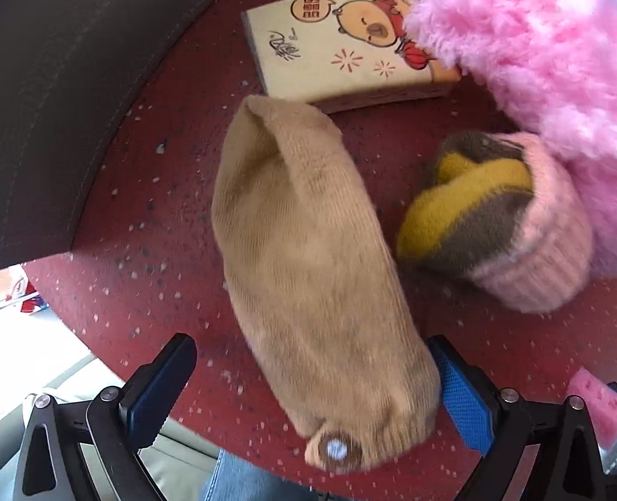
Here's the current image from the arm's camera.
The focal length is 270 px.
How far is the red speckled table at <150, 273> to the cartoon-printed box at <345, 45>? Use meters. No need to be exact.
~0.12 m
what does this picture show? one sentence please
a gripper is positioned around a tan sock on a red speckled surface, with a rolled striped sock, a cartoon-printed box and something pink and fluffy nearby.
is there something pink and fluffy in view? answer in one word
yes
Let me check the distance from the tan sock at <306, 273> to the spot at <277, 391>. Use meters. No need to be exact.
~0.06 m
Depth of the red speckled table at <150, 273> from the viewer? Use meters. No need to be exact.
~0.11 m
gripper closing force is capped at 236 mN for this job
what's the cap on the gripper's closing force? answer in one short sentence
the closing force is capped at 236 mN.
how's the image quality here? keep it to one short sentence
it's a bit soft and blurry, but the main items are still easy to make out.
